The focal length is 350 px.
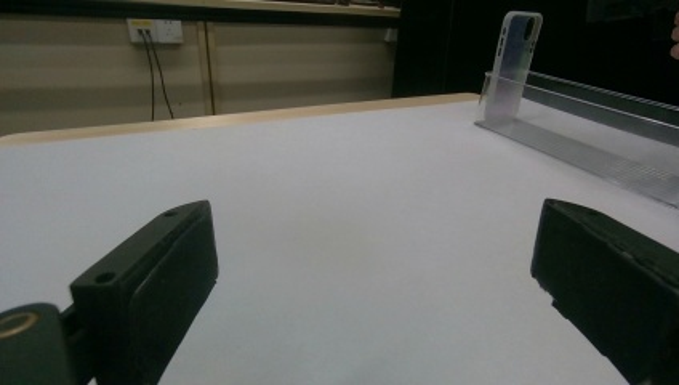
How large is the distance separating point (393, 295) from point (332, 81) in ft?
5.507

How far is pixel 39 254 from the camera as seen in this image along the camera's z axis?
0.213 m

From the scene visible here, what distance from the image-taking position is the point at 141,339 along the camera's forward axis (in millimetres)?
63

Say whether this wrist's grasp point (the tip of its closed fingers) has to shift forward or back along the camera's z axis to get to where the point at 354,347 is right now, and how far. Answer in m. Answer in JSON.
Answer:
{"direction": "forward", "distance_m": 0.066}

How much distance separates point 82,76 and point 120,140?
109.7cm

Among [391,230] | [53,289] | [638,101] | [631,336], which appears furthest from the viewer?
[638,101]

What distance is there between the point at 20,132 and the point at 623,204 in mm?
1585

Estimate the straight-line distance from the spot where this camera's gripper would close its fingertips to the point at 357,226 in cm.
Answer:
15.6

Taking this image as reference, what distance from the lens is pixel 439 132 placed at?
1.523 feet

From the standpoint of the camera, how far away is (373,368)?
17.1 centimetres

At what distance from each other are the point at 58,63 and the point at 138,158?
114.0 cm

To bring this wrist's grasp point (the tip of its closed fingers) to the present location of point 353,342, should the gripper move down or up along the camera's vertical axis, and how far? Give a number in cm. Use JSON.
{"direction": "down", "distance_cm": 7.1}

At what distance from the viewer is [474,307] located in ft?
0.687

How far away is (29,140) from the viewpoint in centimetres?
38.4

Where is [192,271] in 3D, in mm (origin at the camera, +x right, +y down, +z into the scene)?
(-34, 18, 81)

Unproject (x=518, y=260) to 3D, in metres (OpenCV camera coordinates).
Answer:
(0.129, 0.049, 0.251)

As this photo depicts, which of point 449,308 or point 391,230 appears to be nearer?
point 449,308

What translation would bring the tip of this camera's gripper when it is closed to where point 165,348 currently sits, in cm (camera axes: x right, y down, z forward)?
(-4.5, 2.4, -4.3)

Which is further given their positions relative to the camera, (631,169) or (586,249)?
(631,169)

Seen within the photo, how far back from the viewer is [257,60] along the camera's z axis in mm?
1501

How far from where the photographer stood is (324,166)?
1.145 ft

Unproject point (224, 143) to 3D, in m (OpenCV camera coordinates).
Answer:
(-0.124, -0.053, 0.373)

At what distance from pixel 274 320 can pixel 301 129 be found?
11.08 inches

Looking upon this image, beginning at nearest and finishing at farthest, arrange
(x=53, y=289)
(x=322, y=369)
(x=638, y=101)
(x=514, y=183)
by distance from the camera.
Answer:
(x=322, y=369), (x=53, y=289), (x=514, y=183), (x=638, y=101)

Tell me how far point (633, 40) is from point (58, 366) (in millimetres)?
1160

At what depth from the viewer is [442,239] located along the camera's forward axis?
26.4cm

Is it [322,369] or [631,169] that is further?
[631,169]
